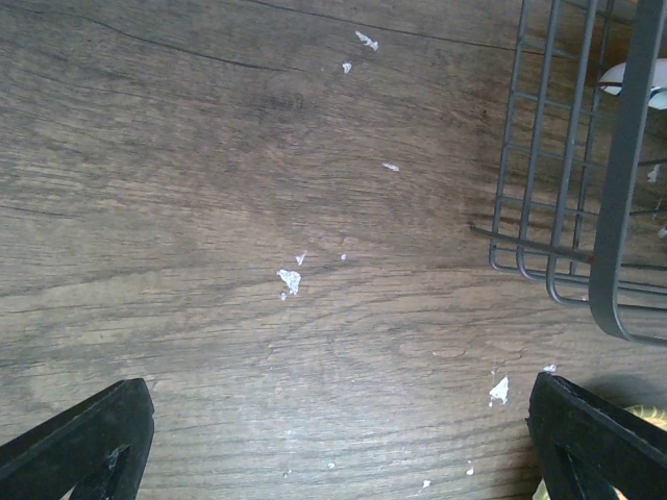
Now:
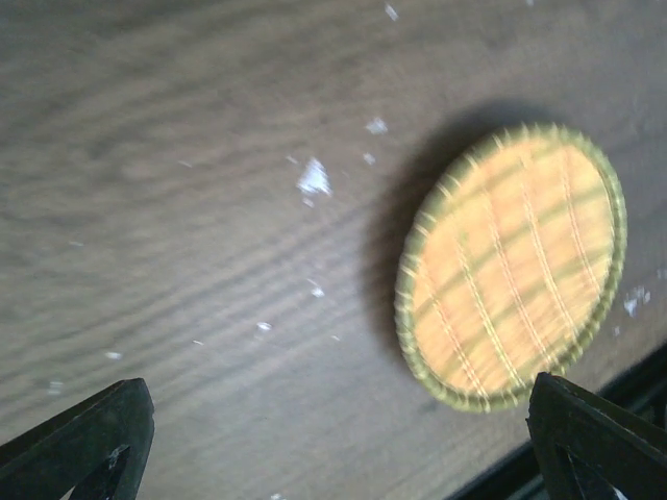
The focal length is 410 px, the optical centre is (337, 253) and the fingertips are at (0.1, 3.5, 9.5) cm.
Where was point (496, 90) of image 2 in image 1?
[633, 370]
